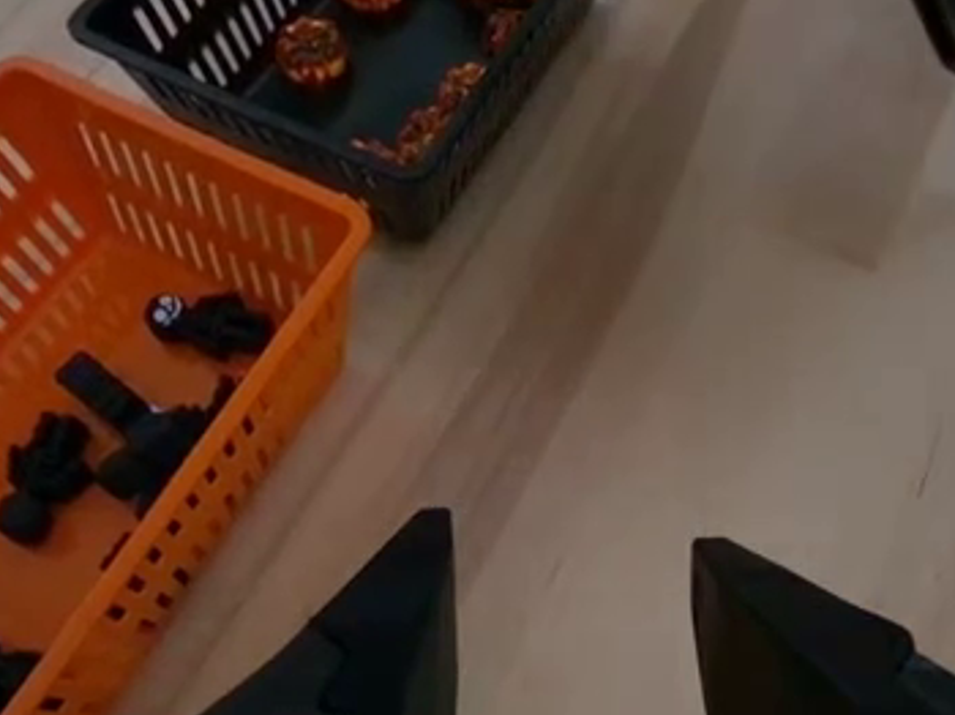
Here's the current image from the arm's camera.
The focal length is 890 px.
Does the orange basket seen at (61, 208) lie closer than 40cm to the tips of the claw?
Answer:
yes
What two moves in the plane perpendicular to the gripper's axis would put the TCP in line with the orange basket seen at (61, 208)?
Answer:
left: 14.9cm, then up: 2.9cm
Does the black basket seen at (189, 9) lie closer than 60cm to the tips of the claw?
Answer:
yes
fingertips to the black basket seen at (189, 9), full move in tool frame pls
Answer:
left: 11.6cm, then up: 8.5cm, then forward: 19.5cm
